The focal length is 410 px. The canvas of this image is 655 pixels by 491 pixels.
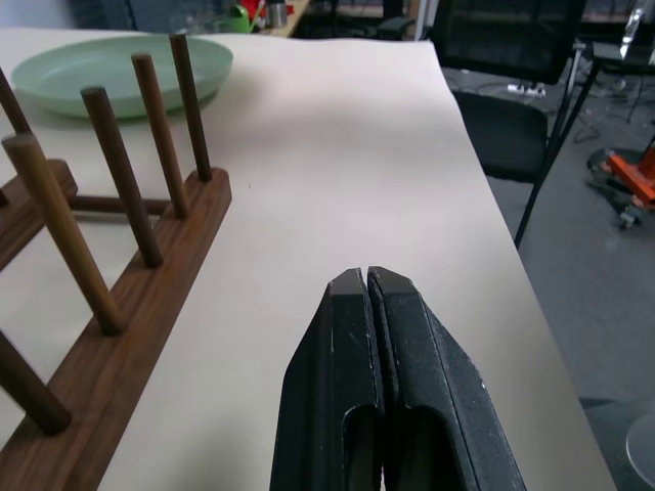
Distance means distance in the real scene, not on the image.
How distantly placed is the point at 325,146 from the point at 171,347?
0.20 meters

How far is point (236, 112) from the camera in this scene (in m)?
0.36

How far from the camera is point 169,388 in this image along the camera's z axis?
0.15m

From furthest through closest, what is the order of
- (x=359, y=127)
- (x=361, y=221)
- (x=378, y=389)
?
(x=359, y=127) → (x=361, y=221) → (x=378, y=389)

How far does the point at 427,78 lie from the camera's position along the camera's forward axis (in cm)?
45.3

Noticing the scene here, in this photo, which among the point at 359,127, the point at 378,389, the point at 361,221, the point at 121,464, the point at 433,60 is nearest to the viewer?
the point at 378,389

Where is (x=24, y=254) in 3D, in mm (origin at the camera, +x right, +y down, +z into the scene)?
(-160, 4, 213)

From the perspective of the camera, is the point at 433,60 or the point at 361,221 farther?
the point at 433,60

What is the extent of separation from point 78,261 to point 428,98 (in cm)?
36.2

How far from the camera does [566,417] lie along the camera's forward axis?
15.1cm

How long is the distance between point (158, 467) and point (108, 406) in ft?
0.09

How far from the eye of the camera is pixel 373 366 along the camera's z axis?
65mm

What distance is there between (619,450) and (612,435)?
1.3cm

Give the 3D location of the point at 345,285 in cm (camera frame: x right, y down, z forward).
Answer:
(0.4, 0.8, 8.5)

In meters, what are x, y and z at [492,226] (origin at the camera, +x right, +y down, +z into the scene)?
(0.099, -0.012, 0.243)

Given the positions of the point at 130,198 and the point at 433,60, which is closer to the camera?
the point at 130,198

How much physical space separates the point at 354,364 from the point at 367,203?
7.79 inches

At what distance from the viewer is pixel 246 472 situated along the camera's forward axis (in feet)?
0.43

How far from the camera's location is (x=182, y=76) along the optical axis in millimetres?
202

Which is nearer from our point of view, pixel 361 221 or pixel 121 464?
pixel 121 464

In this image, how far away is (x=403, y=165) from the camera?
0.970 feet

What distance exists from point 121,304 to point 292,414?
0.13 m

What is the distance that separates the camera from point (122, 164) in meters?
0.15
